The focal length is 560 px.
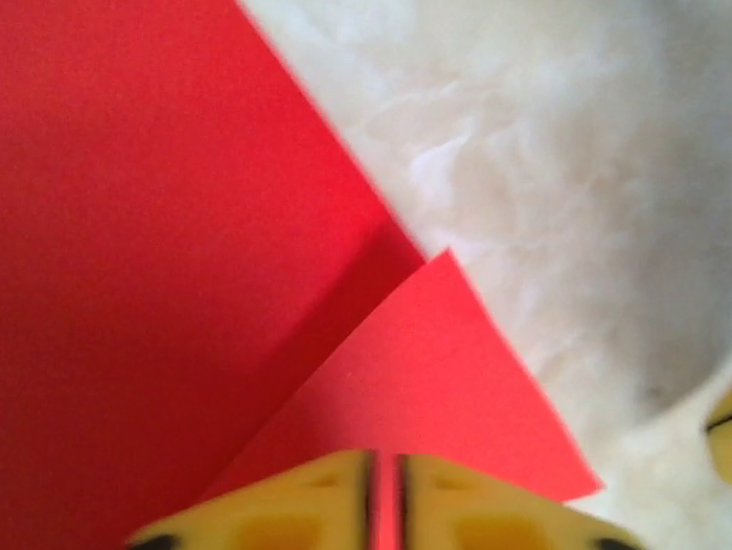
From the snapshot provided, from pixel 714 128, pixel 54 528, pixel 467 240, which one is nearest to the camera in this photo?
pixel 54 528

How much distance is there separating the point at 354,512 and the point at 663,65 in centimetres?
18.9

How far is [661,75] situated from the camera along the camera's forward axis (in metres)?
0.19

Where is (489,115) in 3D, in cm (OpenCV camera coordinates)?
(3.2, -4.1, 14.3)

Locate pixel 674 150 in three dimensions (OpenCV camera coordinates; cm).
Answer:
(10.9, -4.4, 19.2)

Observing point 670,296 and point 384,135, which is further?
point 670,296

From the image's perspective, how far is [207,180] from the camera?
0.10 m

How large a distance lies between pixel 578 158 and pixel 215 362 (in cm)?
11.9

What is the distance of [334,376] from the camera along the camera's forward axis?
4.50 inches

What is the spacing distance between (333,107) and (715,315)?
6.56 inches

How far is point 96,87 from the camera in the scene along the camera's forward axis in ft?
0.31

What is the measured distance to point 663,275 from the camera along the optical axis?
18.3cm

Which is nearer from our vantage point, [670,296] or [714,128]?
[670,296]

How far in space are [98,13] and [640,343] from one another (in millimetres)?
167

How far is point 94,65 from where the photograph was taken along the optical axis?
9.4cm

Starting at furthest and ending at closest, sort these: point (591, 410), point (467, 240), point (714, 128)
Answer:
point (714, 128), point (591, 410), point (467, 240)

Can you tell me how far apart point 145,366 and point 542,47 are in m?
0.13

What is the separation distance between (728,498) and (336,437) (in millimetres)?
169

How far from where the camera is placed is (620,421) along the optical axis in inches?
6.50

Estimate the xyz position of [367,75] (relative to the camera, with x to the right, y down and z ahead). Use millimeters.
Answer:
(0, -44, 123)

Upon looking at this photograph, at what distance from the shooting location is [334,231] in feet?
0.38

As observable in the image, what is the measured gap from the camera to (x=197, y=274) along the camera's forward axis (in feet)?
0.33

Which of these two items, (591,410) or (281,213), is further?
(591,410)
